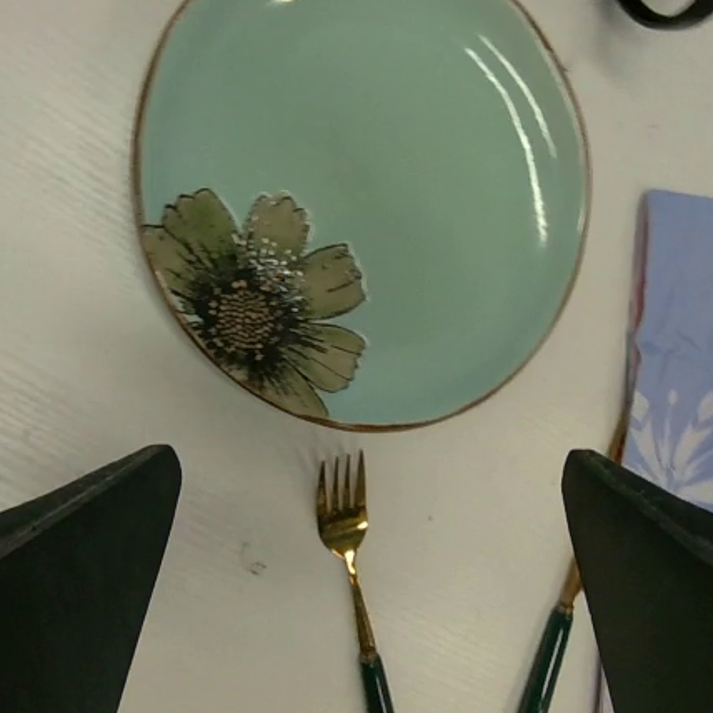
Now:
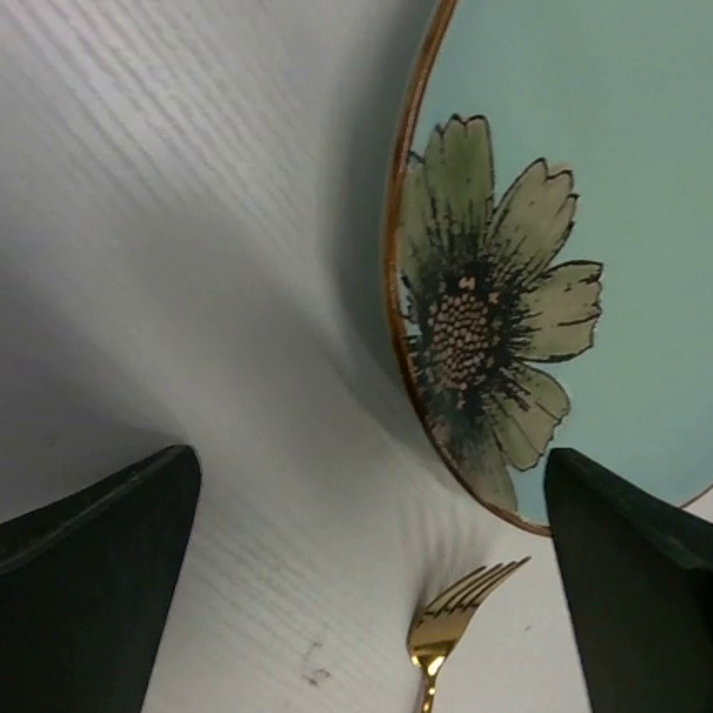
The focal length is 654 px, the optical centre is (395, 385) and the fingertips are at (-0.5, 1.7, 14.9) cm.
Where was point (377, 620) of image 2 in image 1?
[288, 522]
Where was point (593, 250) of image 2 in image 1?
[334, 238]
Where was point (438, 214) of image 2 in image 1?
[195, 250]
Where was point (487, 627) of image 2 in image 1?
[386, 519]
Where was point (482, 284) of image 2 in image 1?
[252, 282]
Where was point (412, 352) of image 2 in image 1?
[196, 331]
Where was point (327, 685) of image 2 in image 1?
[267, 574]
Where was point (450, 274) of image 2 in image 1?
[222, 281]
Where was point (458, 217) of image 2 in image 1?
[213, 248]
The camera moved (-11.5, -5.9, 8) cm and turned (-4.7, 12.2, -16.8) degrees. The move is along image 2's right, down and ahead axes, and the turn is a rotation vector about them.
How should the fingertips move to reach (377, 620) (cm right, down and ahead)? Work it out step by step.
Same point in image 1: (288, 522)
Lens distortion: small
Corrected for the turn = (288, 522) rotated by (4.7, -12.2, 16.8) degrees = (112, 415)
Shift in x = 112 - 377 = -265 px
Pixels from centre = 112 - 395 = -283 px
Depth = (focal length · move right - pixels from centre · move ahead) / shift = (654 · (-11.5) - (-283) · 8) / (-265) = (-7521 - (-2264)) / (-265) = -5257 / (-265) = 19.8 cm
Right of the camera = (x - centre x) · depth / focal length = (377 - 395) · 19.8 / 654 = -0.5 cm
Down from the camera = (y - centre y) · depth / focal length = (620 - 385) · 19.8 / 654 = 7.1 cm
Offset = (right, down, depth) - fingertips = (-0.5, 7.1, 19.8) - (-0.5, 1.7, 14.9) = (0.0, 5.4, 4.9) cm
If I closed now, would that point be between the fingertips? no
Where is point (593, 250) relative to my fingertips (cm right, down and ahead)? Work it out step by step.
Same point in image 1: (334, 238)
Lens distortion: small
Corrected for the turn = (334, 238) rotated by (4.7, -12.2, 16.8) degrees = (244, 141)
Shift in x = 244 - 593 = -349 px
Pixels from centre = 244 - 395 = -151 px
Depth = (focal length · move right - pixels from centre · move ahead) / shift = (654 · (-11.5) - (-151) · 8) / (-349) = (-7521 - (-1208)) / (-349) = -6313 / (-349) = 18.1 cm
Right of the camera = (x - centre x) · depth / focal length = (593 - 395) · 18.1 / 654 = 5.5 cm
Down from the camera = (y - centre y) · depth / focal length = (250 - 385) · 18.1 / 654 = -3.7 cm
Offset = (right, down, depth) - fingertips = (5.5, -3.7, 18.1) - (-0.5, 1.7, 14.9) = (6.0, -5.4, 3.2) cm
If I closed now, would that point be between the fingertips? no
